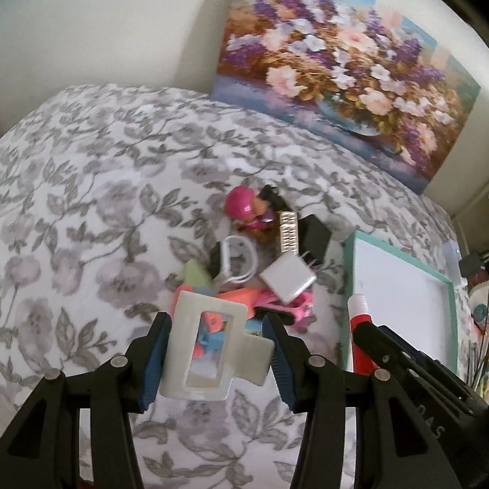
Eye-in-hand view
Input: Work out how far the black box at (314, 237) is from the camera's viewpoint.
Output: The camera is separated from the black box at (314, 237) by 0.254 meters.
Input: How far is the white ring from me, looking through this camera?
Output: The depth of the white ring is 0.260 meters.
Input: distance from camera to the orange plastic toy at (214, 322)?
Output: From the lens, the orange plastic toy at (214, 322) is about 0.189 meters away.
